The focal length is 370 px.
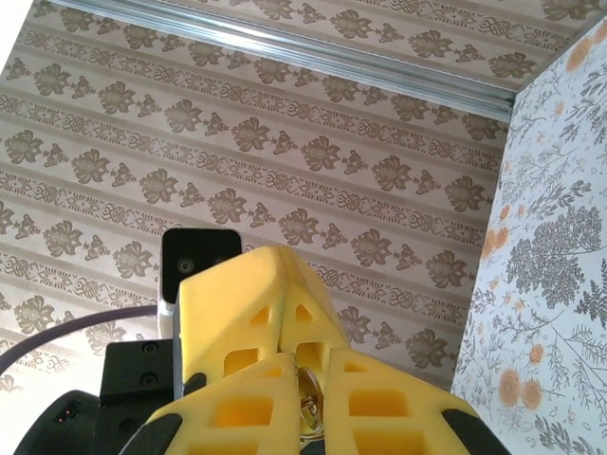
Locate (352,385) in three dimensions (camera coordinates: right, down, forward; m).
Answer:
(0.009, 0.031, 0.072)

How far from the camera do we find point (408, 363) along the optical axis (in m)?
0.632

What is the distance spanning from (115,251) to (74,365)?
20.8 centimetres

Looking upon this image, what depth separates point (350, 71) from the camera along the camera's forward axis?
0.695 m

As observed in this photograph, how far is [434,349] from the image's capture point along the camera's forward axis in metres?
0.634

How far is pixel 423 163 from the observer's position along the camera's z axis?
2.230 feet

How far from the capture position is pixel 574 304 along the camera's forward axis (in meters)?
0.338

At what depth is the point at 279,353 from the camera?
9.7cm

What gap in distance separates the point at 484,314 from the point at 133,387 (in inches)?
19.00

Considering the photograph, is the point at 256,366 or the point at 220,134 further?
the point at 220,134

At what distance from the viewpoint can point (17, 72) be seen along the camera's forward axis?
2.343 feet

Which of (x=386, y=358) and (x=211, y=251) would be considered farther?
(x=386, y=358)

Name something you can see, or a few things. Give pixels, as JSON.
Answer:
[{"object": "key", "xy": [310, 410]}]

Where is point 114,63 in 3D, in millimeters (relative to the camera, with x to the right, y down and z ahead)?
(-376, -320, 717)

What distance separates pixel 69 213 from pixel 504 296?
727 mm

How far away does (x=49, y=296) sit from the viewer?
0.656 metres

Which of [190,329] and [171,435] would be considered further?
[190,329]

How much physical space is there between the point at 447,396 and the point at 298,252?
59.7 cm
